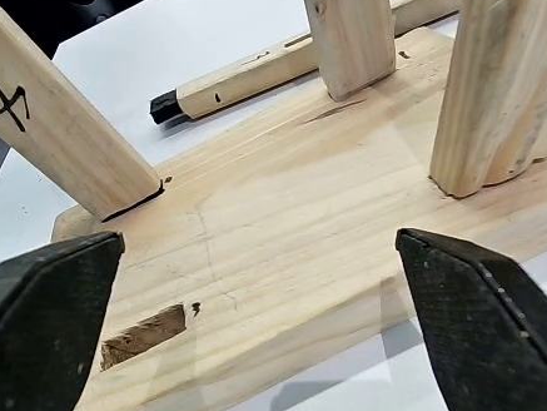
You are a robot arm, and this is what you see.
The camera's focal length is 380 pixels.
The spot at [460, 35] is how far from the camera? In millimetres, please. 114mm
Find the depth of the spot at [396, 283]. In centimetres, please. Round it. 13cm
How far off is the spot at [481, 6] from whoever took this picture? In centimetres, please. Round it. 10cm
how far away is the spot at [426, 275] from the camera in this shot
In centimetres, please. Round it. 9cm
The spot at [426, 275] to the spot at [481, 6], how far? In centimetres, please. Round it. 7cm
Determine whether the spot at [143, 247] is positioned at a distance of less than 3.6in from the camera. no
